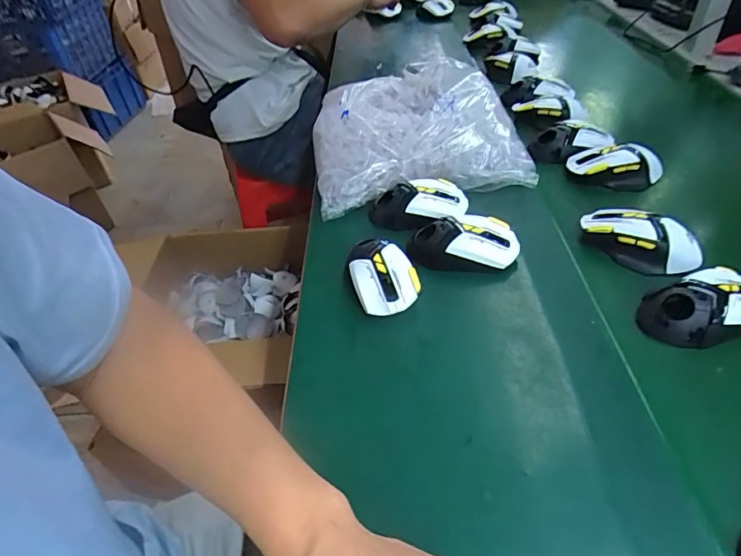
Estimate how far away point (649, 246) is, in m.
0.483
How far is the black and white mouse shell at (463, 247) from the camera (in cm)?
51.1
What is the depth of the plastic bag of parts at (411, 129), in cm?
69.6
